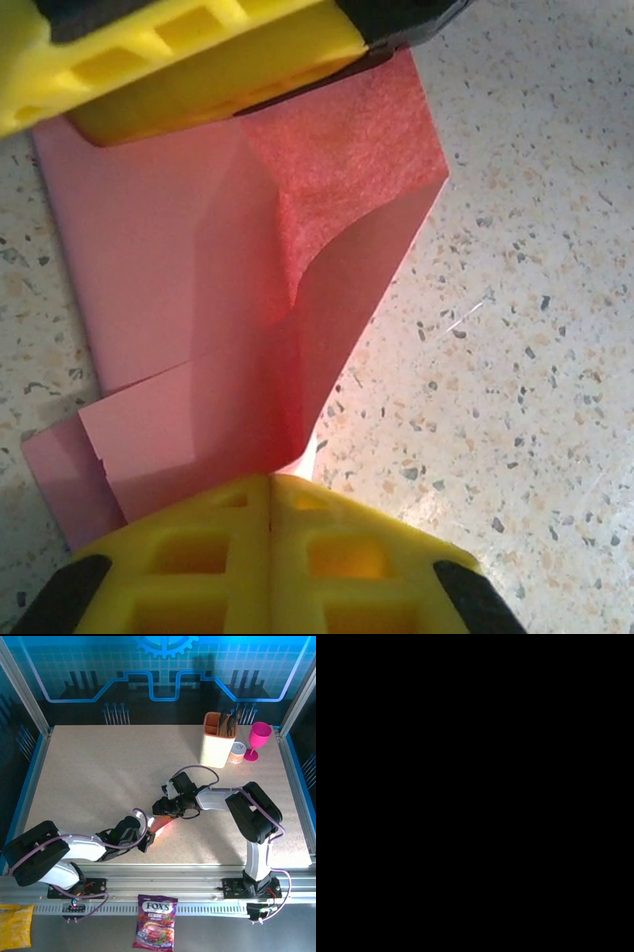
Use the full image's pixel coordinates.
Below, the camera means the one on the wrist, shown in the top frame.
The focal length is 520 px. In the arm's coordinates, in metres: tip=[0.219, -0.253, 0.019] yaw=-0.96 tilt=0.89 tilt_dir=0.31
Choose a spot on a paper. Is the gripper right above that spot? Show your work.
Paper: pixel (224, 304)
Going straight down, the gripper lands at: (253, 505)
Offset right in the image ~ -0.008 m
Offset up in the image ~ 0.041 m
Image right, in the arm's axes = (cos(yaw), sin(yaw)) = (cos(-0.96), sin(-0.96)) = (0.574, -0.819)
Image up, in the arm's axes = (-sin(yaw), cos(yaw)) = (0.819, 0.574)
Move = offset right * image right + offset up * image up = -0.008 * (0.574, -0.819) + 0.041 * (0.819, 0.574) = (0.029, 0.030) m
New position = tip + move = (0.219, -0.253) + (0.029, 0.030) = (0.248, -0.223) m
Distance to move = sqrt(0.029**2 + 0.030**2) = 0.042 m
Lined up (within 0.02 m)? 0.042 >= 0.02, so no
